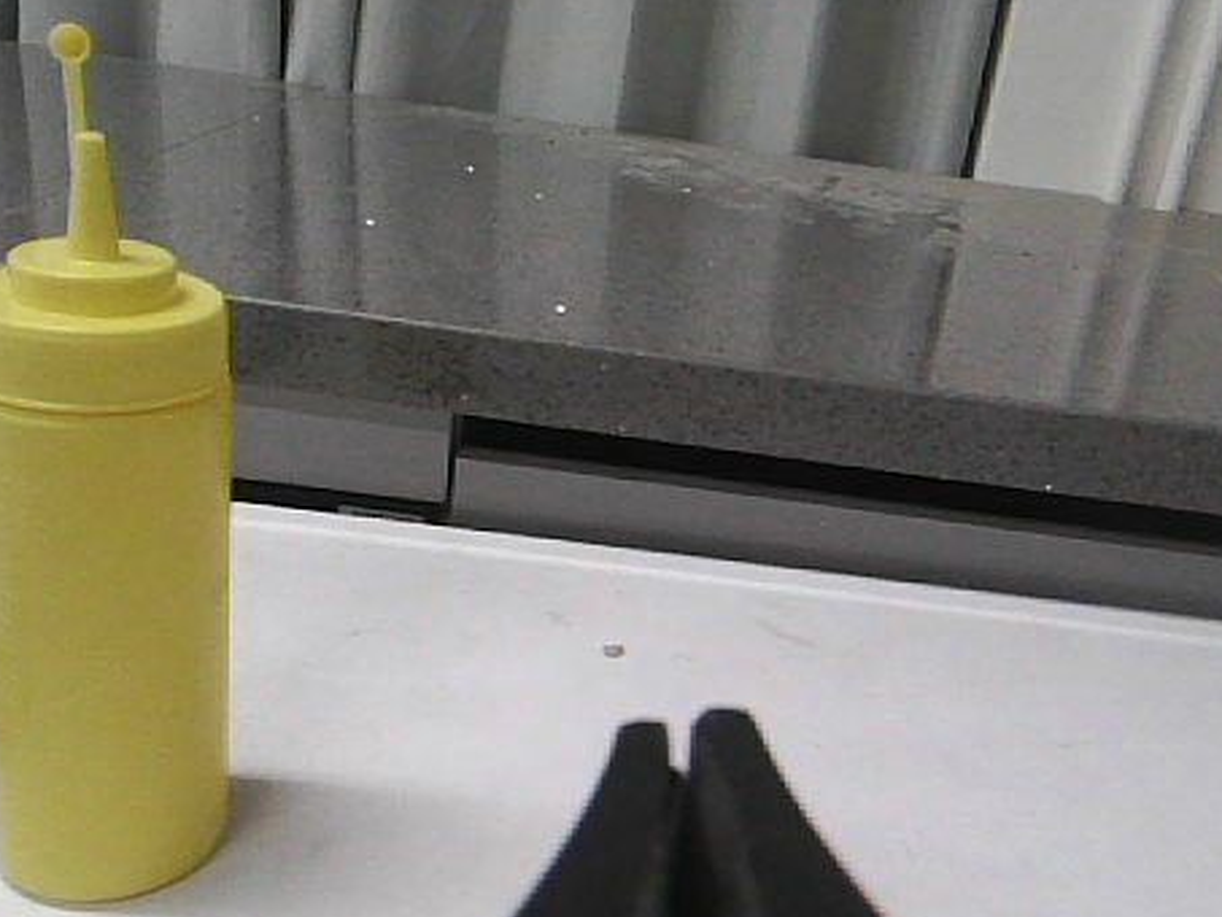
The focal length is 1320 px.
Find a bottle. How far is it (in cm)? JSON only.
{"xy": [87, 343], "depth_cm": 30.1}
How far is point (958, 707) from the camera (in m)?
0.513
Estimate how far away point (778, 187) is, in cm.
98.6
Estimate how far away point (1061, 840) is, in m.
0.445
